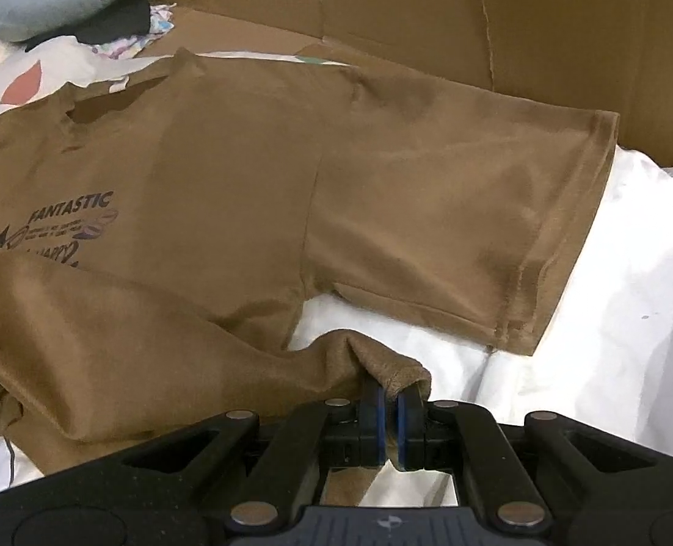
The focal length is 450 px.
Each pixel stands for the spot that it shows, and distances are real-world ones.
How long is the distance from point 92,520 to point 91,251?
30.2 cm

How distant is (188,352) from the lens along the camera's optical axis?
0.182 meters

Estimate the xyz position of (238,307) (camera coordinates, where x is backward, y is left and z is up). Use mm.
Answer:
(-249, 55, -19)

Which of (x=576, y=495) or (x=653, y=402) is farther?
(x=653, y=402)

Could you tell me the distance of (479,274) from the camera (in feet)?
0.758

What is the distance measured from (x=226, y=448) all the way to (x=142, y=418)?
12.4 cm

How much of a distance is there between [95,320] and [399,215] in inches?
6.96

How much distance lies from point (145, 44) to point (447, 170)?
52.7 centimetres

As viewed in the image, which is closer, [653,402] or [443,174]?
[653,402]

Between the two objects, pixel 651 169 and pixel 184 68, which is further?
pixel 184 68

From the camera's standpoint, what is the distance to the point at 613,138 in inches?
9.74

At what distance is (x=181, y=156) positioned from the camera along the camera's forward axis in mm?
342

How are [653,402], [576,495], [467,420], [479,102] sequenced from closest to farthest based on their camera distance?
[576,495] → [467,420] → [653,402] → [479,102]

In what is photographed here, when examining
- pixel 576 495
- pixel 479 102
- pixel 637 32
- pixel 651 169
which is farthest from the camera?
pixel 479 102

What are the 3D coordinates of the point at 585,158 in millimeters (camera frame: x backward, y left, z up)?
(-249, -156, 74)

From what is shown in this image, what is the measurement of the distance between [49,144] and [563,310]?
508mm

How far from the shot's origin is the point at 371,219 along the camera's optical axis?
0.262 metres

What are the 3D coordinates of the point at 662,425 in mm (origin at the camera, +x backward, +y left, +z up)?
(-169, -155, -75)

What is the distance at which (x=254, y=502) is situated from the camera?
59 millimetres

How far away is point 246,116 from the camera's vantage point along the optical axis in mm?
354

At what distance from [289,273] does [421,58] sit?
0.835ft

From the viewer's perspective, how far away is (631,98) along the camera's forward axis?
0.244 metres

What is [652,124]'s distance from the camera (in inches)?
9.64
